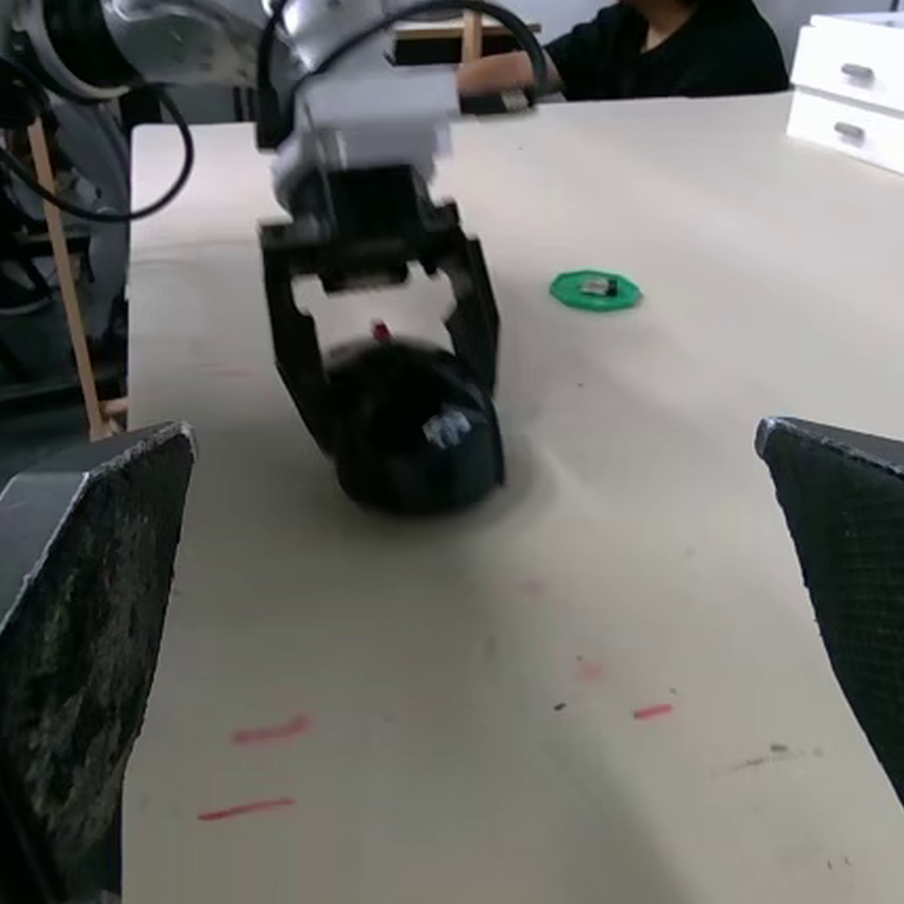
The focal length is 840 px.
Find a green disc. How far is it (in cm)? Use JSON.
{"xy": [582, 289], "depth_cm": 45.3}
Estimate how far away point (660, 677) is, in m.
0.228
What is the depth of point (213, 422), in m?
0.352
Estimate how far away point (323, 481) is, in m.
0.314
